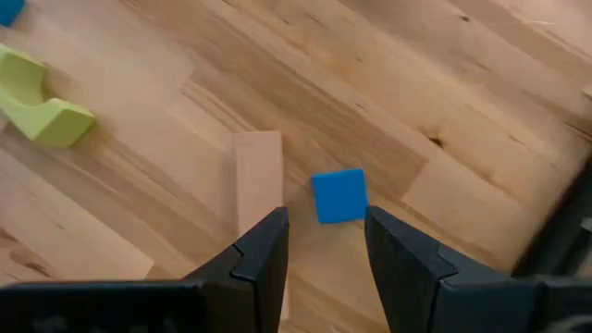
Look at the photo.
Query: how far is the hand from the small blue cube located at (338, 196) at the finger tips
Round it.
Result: around 8 centimetres
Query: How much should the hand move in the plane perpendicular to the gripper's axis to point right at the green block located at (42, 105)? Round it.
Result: 17 centimetres left, 3 centimetres up
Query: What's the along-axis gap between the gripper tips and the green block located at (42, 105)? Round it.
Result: around 9 centimetres
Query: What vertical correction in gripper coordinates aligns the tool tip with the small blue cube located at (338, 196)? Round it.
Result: 3 centimetres down
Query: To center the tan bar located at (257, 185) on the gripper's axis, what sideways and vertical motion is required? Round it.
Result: 4 centimetres left, 3 centimetres down
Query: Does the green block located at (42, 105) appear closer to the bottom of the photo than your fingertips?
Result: no
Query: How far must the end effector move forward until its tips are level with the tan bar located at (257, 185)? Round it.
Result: around 10 centimetres
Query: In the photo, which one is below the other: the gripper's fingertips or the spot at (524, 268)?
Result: the spot at (524, 268)
